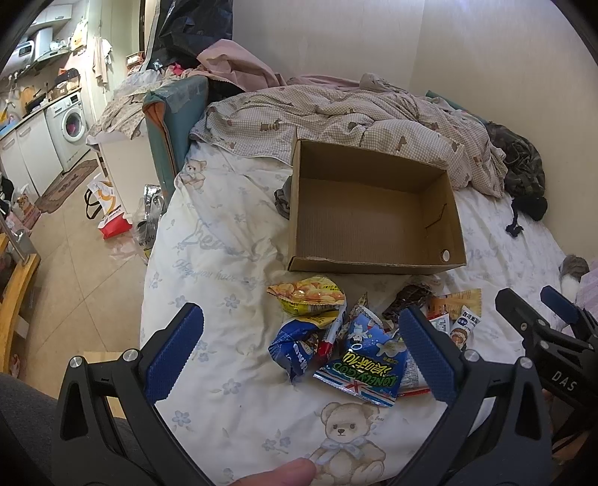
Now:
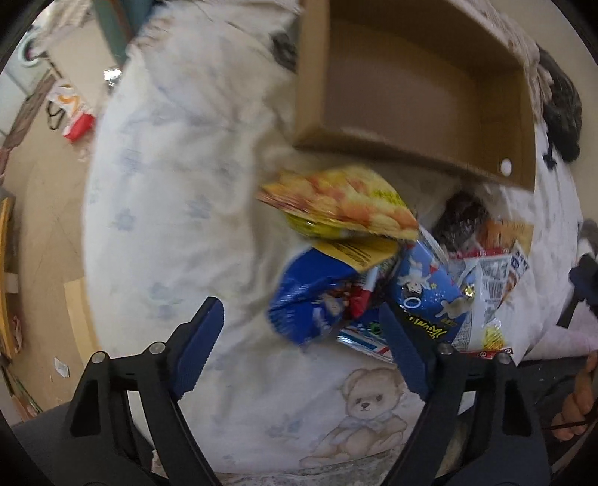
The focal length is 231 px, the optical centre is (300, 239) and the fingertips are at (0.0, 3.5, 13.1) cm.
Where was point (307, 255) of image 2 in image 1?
[291, 322]
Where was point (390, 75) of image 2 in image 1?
[349, 214]
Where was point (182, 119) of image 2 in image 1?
[221, 248]
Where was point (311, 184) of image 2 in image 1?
[293, 286]
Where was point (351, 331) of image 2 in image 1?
[323, 372]
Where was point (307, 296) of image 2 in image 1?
[290, 339]
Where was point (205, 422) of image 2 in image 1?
[217, 434]
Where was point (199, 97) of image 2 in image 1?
[230, 234]
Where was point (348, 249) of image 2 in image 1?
[313, 318]
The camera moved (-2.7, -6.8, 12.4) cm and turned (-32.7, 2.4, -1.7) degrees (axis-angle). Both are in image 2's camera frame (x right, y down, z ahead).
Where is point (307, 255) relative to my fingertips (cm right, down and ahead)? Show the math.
In image 1: (291, 322)
Lens distortion: too large to triangulate
Depth ≈ 14.5 cm
Right of the camera = (x − centre x) × depth / focal length = (307 − 300) × 14.5 / 231 = 0.4 cm
Down from the camera = (y − centre y) × depth / focal length = (255 − 239) × 14.5 / 231 = 1.0 cm
Offset = (right, down, depth) − fingertips = (0.4, 1.0, 14.5) − (0.0, 3.5, 13.1) = (0.4, -2.5, 1.4) cm
Between the fingers? no
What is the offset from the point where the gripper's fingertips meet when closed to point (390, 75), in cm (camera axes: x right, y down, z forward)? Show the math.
In image 1: (349, 214)
Lens distortion: too large to triangulate
Depth ≈ 19.8 cm
Right of the camera ≈ 10.2 cm
Down from the camera ≈ -18.6 cm
Offset = (right, down, depth) − fingertips = (10.2, -18.6, 19.8) − (0.0, 3.5, 13.1) = (10.2, -22.1, 6.7) cm
Between the fingers? no
